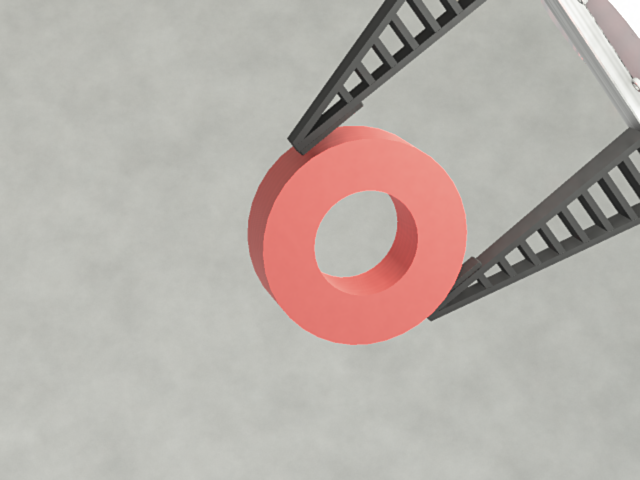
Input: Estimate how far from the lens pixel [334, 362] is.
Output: Looks like 175.2 cm.
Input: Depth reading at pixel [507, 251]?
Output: Close to 49.4 cm.
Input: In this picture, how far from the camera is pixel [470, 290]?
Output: Around 49.9 cm.
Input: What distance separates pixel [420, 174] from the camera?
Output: The depth is 47.3 cm.
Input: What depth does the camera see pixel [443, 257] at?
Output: Around 48.2 cm.
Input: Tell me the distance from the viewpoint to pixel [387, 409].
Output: It's roughly 172.6 cm from the lens.
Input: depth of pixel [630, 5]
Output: 45.2 cm.
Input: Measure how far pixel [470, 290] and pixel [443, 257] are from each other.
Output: It comes to 2.2 cm.
